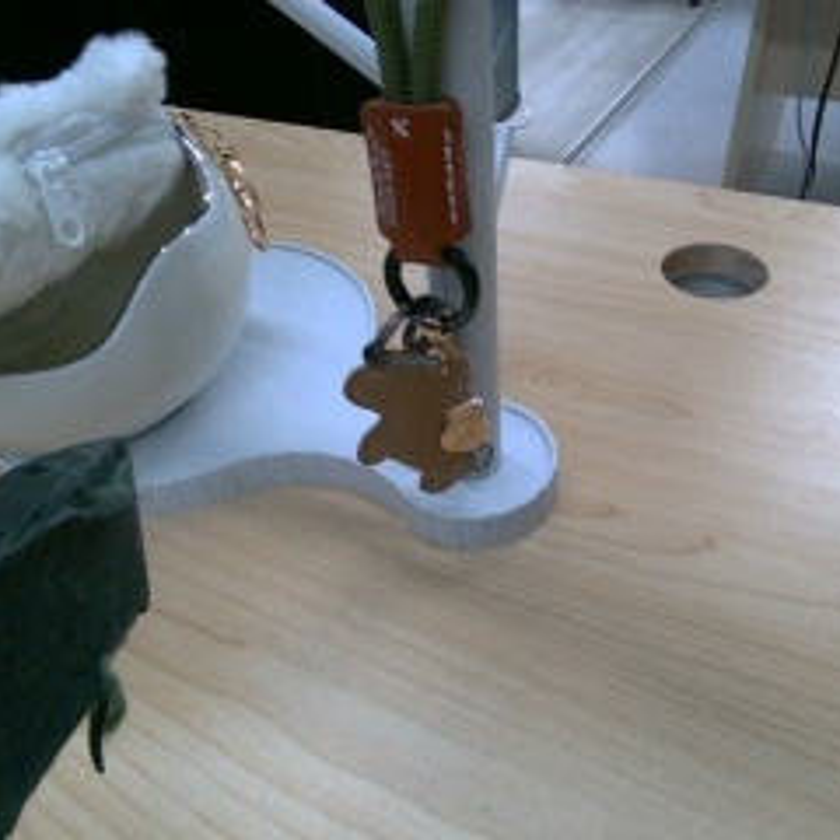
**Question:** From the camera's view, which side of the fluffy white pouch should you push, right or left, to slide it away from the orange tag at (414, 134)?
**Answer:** Right.

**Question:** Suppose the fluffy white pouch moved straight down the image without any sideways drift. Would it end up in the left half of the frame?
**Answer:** Yes.

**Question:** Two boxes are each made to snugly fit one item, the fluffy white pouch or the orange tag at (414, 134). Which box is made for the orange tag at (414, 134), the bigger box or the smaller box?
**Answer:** The smaller box.

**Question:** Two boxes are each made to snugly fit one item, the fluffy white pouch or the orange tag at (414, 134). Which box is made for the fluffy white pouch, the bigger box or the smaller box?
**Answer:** The bigger box.

